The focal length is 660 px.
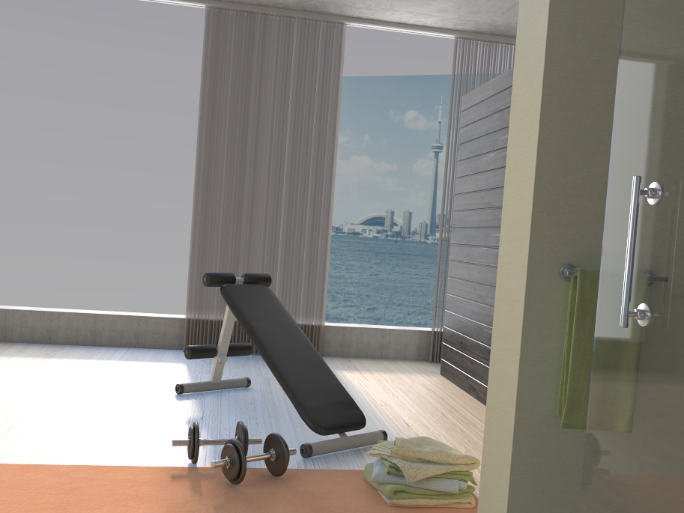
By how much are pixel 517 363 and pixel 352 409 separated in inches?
62.5

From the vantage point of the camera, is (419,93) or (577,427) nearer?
(577,427)

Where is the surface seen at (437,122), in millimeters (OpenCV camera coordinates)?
(4987, -6980, 34705)

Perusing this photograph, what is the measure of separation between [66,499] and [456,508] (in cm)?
143

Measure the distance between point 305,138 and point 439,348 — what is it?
208 cm

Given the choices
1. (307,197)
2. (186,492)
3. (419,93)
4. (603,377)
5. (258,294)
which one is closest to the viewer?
(603,377)

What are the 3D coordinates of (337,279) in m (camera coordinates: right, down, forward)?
(-0.25, 1.28, 36.66)

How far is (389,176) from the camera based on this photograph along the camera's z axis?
35.6 m

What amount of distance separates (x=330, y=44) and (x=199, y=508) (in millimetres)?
4000

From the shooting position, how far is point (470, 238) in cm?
469

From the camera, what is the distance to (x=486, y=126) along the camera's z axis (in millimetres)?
4545

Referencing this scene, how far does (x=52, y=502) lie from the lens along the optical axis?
7.58ft

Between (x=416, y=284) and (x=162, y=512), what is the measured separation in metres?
33.1

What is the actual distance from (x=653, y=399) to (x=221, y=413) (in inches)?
107

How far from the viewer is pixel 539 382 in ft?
5.95

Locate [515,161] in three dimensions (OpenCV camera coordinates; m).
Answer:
(0.50, -0.27, 1.91)

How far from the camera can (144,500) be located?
2.38m

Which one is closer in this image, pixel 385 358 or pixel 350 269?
pixel 385 358

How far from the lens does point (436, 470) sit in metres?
2.51

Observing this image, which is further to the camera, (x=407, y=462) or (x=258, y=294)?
(x=258, y=294)

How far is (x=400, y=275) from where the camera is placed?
35.4 metres

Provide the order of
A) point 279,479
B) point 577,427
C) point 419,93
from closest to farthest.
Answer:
point 577,427, point 279,479, point 419,93

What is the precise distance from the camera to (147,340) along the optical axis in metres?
5.29
